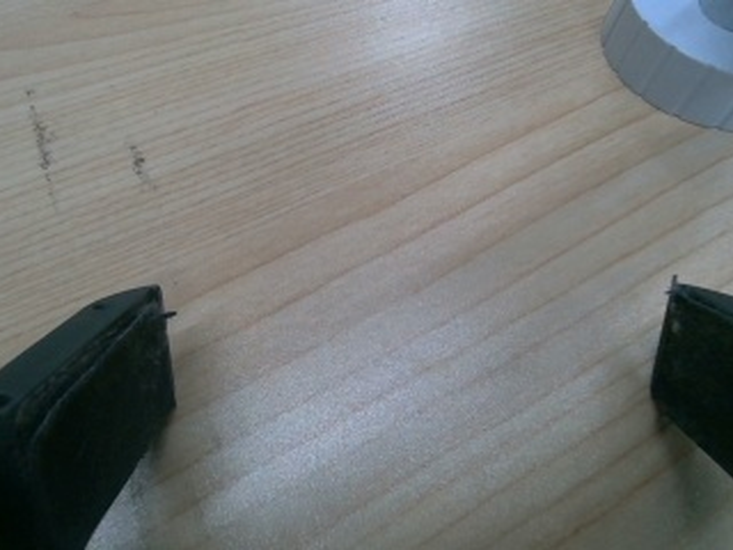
Query: What is the direct line distance between the point at (514, 367) and the point at (546, 232), in centimeters? Just the number.
Result: 3.3
Query: The point at (514, 367) — depth, in centimeters? Just the number.
Result: 9.7
Query: Am I right that the point at (317, 425) is closer to the camera than the point at (138, 129), or not? Reply YES or NO.
Result: YES.
